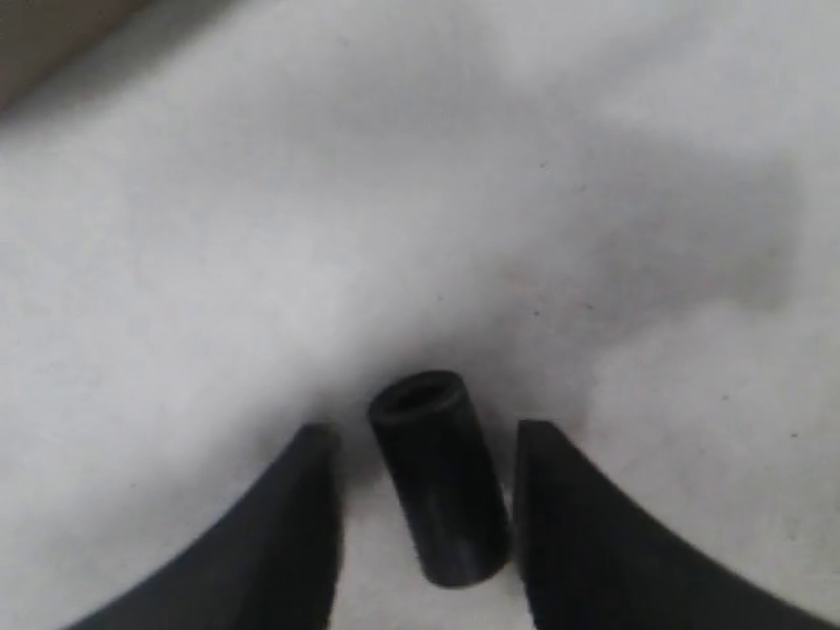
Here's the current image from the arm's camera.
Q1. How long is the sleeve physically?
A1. 3.8 centimetres

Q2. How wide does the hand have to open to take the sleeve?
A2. 1.8 centimetres

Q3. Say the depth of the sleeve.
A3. 10.8 centimetres

